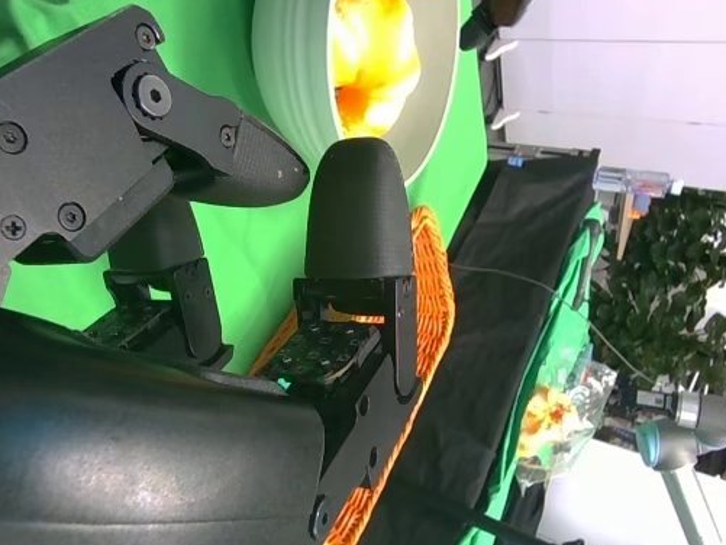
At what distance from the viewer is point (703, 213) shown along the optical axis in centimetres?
412.8

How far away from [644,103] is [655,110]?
0.189 feet

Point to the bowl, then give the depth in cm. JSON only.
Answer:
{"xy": [294, 28], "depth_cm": 33.2}

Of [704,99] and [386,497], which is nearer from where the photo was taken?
[386,497]

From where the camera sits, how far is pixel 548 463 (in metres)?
1.045

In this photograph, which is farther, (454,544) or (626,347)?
(626,347)

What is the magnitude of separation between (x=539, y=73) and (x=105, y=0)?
2.589m

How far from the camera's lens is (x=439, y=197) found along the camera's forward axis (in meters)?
0.727

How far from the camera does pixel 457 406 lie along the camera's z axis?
1.019 m

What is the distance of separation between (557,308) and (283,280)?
785mm

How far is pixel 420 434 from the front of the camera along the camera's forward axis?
39.71 inches

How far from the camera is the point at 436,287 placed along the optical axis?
22.57 inches

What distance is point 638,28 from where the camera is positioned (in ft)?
7.161

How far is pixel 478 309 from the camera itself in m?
1.114

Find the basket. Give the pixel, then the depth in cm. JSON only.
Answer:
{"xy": [434, 300], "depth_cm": 58.4}

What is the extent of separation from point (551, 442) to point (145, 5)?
968 millimetres

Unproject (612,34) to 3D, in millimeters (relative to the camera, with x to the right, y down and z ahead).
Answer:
(971, -931, 2258)

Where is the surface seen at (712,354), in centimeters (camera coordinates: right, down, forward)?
(231.8, 54.7, 381.9)

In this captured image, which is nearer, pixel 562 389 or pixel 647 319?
pixel 562 389
